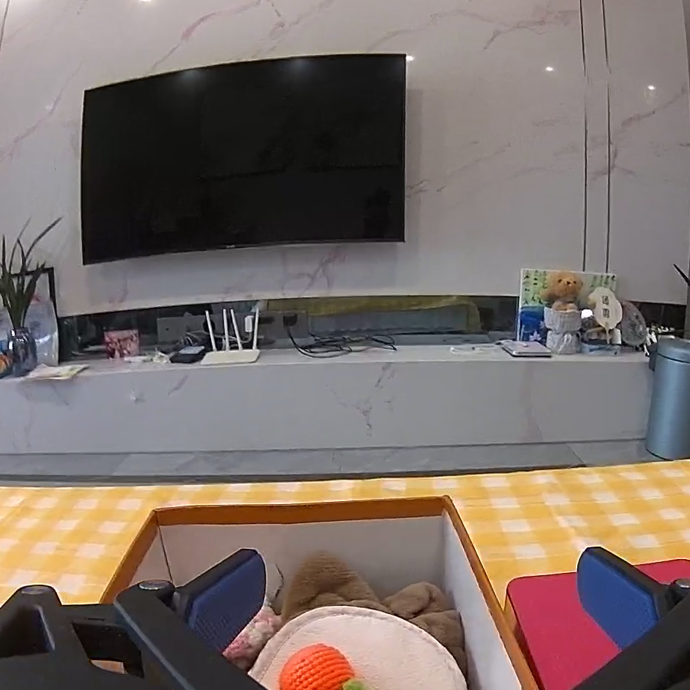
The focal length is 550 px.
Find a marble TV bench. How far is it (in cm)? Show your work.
Location: (271, 396)
Edge pixels: (276, 349), (279, 450)
Apparent size = sqrt((279 - 276)^2 + (450 - 349)^2) = 101 px
Physical size: about 34.7 cm
Distance from the camera = focal length * physical size / apparent size = 550 * 34.7 / 101 = 189.0 cm
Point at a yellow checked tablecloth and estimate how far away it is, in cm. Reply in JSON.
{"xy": [636, 514], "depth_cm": 58.0}
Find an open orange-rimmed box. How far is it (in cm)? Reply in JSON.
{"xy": [301, 511], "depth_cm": 36.7}
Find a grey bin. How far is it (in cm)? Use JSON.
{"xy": [682, 396], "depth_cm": 171.0}
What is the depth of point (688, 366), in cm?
167.1
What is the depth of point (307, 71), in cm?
157.5
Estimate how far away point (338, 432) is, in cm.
185.3
